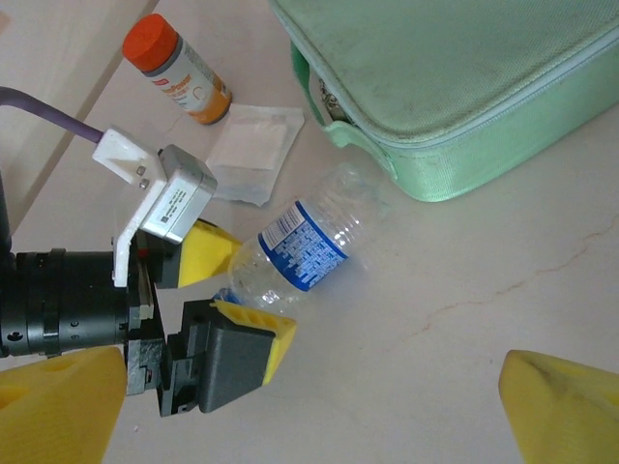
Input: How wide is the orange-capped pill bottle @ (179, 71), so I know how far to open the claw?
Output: From the image, the width of the orange-capped pill bottle @ (179, 71) is estimated at 5.0 cm.
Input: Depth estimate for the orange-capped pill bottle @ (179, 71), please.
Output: The depth of the orange-capped pill bottle @ (179, 71) is 36.1 cm.
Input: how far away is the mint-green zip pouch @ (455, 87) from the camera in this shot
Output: The range from the camera to the mint-green zip pouch @ (455, 87) is 21.2 cm.
